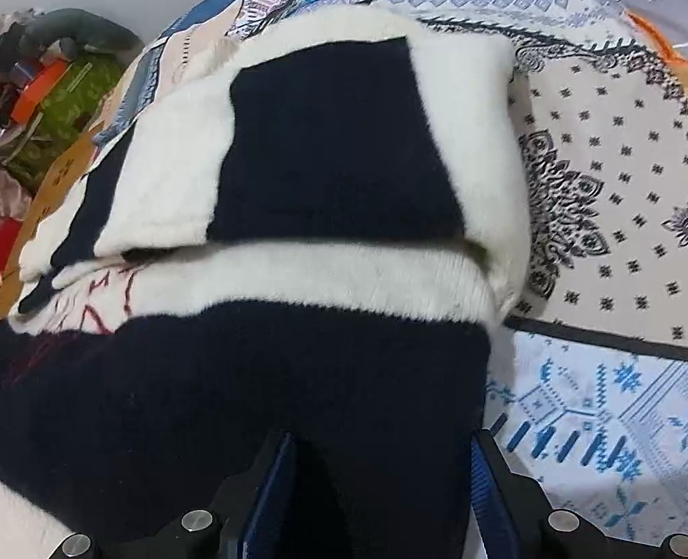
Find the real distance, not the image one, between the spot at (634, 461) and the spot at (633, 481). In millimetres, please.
8 millimeters.

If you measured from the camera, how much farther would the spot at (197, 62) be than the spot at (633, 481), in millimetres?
180 millimeters.

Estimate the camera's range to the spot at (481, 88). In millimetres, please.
168 millimeters.

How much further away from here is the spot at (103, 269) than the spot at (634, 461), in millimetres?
108 millimeters.

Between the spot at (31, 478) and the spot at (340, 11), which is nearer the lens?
The spot at (31, 478).

